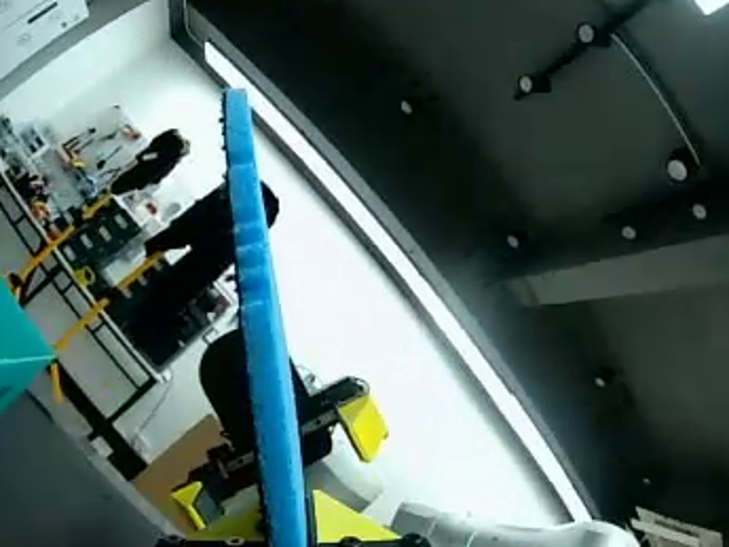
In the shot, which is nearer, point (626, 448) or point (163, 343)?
point (163, 343)

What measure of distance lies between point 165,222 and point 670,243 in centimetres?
320.0

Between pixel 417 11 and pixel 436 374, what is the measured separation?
8.932 ft

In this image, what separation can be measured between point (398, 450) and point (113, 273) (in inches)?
97.98

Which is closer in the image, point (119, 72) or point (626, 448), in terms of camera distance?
point (119, 72)

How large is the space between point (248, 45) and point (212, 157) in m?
0.989

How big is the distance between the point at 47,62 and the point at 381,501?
4.230 meters

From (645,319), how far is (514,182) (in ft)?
4.438

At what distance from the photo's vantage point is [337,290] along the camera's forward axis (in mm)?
3407

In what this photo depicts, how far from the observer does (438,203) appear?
3421 millimetres

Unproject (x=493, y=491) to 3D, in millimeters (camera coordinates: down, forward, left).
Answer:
(1907, 3573, -1224)

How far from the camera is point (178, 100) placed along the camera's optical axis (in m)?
3.274

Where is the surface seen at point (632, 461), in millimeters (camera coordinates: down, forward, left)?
(1782, 3676, -2827)

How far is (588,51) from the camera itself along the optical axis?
186.9 cm

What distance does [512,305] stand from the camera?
345.6 centimetres

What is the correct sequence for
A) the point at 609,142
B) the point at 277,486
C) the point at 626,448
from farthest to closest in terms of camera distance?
the point at 626,448, the point at 609,142, the point at 277,486

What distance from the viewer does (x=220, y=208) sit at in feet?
6.906

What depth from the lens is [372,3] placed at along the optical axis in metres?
2.704

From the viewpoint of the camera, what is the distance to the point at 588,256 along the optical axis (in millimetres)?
2517

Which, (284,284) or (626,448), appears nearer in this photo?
(284,284)

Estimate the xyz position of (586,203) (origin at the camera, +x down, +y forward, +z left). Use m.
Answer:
(-0.470, 2.585, -1.423)

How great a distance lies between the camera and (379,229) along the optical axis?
3.203 m

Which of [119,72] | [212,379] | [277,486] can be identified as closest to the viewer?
[277,486]
